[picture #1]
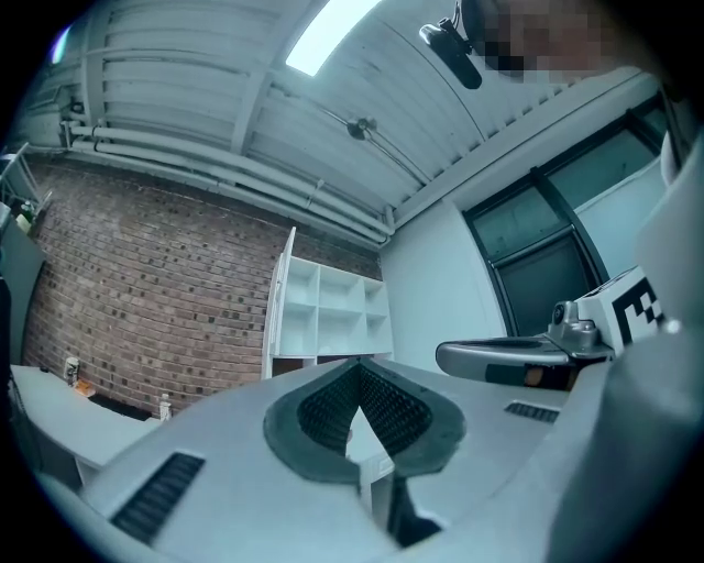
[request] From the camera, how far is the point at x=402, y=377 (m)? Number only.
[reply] 0.08
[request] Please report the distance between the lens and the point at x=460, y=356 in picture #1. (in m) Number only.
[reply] 0.10
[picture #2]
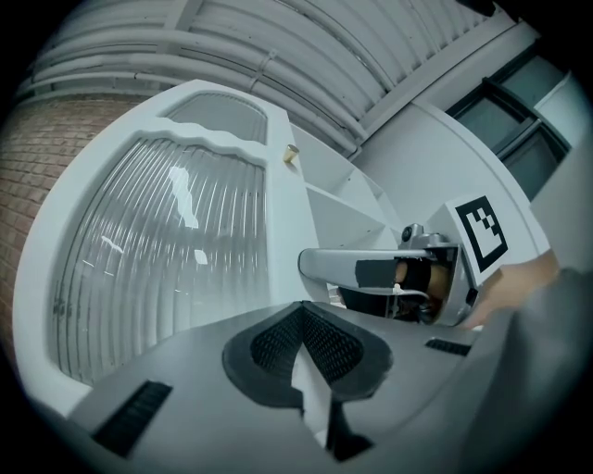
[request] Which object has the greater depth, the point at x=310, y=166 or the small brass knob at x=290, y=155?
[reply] point at x=310, y=166
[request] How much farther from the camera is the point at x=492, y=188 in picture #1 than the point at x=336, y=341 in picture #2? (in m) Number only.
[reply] 1.20
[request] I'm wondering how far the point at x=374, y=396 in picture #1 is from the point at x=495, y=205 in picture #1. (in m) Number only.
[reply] 2.10
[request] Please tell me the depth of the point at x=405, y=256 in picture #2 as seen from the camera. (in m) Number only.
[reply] 0.08
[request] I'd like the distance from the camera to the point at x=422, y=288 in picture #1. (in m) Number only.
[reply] 1.56
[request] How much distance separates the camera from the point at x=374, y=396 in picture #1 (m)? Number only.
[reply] 0.09
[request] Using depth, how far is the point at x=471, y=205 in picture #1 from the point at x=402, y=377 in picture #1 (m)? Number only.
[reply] 2.05
